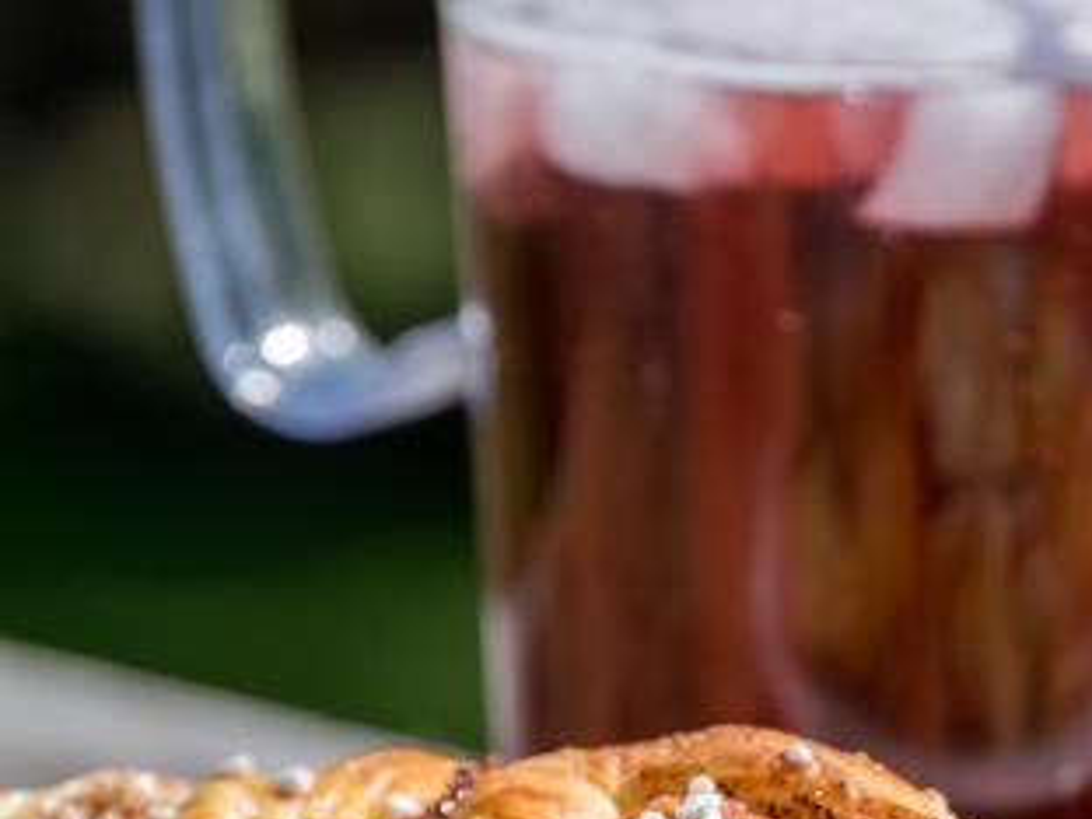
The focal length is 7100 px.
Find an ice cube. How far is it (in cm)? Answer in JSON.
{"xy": [642, 127], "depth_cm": 69.7}
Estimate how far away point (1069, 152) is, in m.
0.692
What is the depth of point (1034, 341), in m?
0.693
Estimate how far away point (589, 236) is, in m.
0.705
